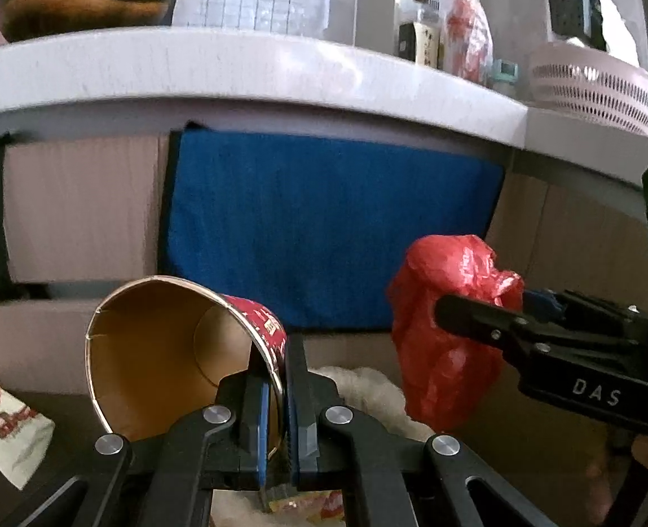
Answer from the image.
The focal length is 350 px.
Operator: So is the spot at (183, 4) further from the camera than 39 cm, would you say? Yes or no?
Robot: yes
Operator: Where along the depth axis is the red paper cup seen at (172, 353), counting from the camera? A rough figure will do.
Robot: Close to 13 cm.
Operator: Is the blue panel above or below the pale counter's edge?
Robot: Below
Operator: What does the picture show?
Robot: Black grippers hold a round open container and a crumpled red plastic bag, with a blue panel and a pale curved counter behind them.
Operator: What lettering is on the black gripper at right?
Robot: It has the letters "DAS" in white.
